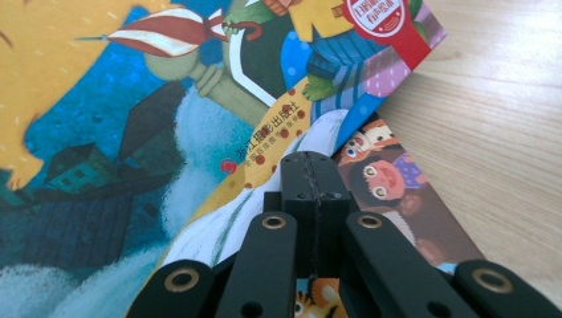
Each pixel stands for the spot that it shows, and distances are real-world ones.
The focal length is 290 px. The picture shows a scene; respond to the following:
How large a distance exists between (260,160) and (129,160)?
2.02 inches

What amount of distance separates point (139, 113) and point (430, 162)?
5.03 inches

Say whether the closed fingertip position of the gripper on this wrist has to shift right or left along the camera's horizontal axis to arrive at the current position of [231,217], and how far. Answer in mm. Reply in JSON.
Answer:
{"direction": "left", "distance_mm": 25}

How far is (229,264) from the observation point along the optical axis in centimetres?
6.7

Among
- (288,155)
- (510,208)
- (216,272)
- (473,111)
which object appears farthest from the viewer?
(473,111)

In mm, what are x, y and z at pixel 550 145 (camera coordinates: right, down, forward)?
(119, -6, 126)

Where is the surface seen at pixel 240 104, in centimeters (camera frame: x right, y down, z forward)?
(-1.7, -2.4, 12.4)

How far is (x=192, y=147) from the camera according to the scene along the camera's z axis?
0.117 m

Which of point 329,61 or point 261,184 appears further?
point 329,61

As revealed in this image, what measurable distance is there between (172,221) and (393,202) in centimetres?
7.7

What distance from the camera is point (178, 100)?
0.118 metres

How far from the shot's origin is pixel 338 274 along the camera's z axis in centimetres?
7.9

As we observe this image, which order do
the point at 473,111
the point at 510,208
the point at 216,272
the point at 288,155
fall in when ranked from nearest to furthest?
1. the point at 216,272
2. the point at 288,155
3. the point at 510,208
4. the point at 473,111

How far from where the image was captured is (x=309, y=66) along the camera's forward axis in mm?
131

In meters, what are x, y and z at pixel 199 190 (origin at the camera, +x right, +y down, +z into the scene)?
(-0.032, 0.012, 0.114)

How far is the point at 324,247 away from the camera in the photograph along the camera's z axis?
76mm

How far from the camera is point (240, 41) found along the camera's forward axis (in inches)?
4.97

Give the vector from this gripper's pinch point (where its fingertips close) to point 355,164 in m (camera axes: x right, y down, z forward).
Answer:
(0.021, -0.004, 0.003)

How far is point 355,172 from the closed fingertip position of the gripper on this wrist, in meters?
0.021

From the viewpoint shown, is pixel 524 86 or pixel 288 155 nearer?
pixel 288 155

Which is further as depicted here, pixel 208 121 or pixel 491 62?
pixel 491 62

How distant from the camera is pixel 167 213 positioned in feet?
0.320

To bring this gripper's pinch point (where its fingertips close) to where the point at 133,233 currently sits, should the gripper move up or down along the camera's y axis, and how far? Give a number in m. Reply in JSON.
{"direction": "down", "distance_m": 0.019}

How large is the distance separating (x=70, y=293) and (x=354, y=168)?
0.371 ft

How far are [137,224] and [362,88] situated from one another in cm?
10.6

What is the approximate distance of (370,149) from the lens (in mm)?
118

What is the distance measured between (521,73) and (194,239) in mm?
179
